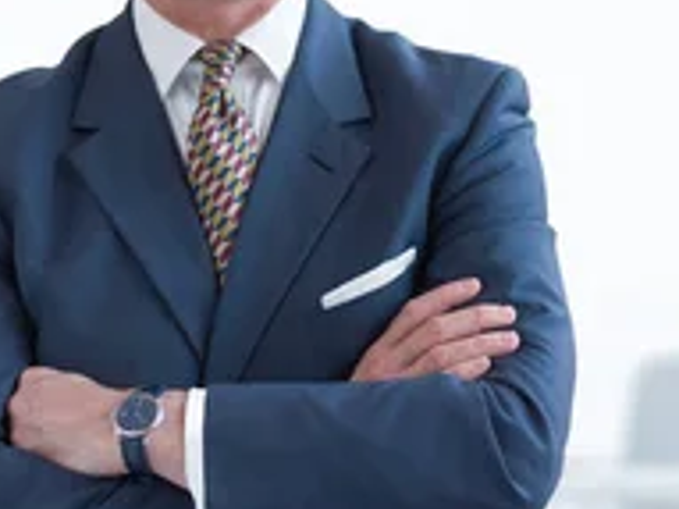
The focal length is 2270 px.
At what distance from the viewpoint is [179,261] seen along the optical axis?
141 cm

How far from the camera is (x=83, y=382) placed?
1416 mm

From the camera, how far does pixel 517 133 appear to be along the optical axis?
151cm

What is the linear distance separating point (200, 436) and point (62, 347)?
152mm

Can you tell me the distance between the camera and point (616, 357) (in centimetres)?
579

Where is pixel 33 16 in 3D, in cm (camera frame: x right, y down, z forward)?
(-79, -62, 584)

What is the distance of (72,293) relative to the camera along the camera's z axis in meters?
1.43

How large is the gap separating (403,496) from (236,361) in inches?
5.4

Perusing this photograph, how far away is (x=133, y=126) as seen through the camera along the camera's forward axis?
1.46 meters

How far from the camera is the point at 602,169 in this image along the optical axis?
582cm

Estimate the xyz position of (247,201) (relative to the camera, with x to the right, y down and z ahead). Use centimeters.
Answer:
(-6, -3, 143)

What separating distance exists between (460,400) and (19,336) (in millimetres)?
301

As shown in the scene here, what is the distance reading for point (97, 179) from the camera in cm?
143

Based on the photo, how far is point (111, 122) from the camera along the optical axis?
1460 mm

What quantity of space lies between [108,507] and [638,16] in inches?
184

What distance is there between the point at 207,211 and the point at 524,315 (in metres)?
0.22

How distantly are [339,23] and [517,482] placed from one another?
1.11 ft

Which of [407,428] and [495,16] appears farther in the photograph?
[495,16]

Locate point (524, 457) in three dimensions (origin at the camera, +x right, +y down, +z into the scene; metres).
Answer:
(0.11, 0.13, 1.41)

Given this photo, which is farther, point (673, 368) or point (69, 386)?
point (673, 368)

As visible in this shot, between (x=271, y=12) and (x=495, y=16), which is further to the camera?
(x=495, y=16)
